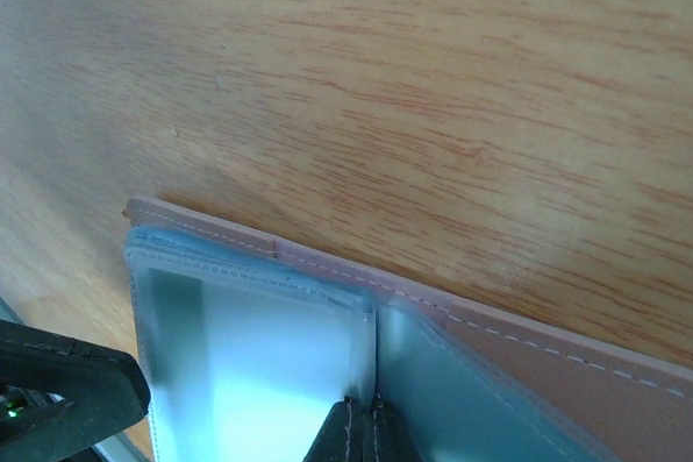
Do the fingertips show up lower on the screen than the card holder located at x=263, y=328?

Yes.

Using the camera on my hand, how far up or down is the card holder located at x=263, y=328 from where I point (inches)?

Around 0.8 in up, I think.

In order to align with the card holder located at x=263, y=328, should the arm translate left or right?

Left, I think.

